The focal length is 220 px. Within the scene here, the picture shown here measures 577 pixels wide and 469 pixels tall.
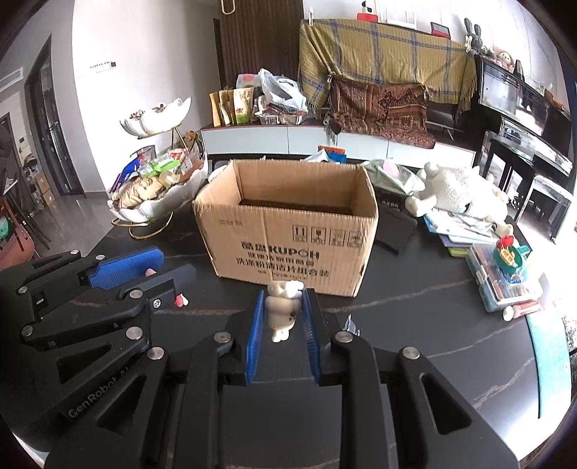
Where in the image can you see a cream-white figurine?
(282, 310)

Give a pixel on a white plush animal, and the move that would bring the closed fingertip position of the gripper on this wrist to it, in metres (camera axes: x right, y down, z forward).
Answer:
(458, 191), offset (0.392, -0.133, 0.244)

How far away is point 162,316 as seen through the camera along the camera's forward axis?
315mm

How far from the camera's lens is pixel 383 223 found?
417mm

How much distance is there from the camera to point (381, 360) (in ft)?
0.218

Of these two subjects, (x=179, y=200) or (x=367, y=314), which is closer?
(x=367, y=314)

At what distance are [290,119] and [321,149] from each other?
3.038 ft

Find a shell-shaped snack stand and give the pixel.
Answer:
[159, 195]

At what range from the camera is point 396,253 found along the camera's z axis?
1.267 feet

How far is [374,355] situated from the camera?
64 millimetres

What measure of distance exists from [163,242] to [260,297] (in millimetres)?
437

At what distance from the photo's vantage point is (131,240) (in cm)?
47.5

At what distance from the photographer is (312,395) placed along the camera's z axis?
8.63 inches

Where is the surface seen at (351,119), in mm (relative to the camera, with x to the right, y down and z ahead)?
(464, -775, 1291)

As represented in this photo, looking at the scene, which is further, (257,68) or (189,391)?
(257,68)

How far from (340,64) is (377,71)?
246 millimetres

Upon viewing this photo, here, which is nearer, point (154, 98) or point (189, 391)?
point (189, 391)

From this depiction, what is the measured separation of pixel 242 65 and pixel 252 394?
1.963m

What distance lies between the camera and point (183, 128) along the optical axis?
2.630m

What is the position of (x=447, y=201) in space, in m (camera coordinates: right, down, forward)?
(0.376, -0.075, 0.398)
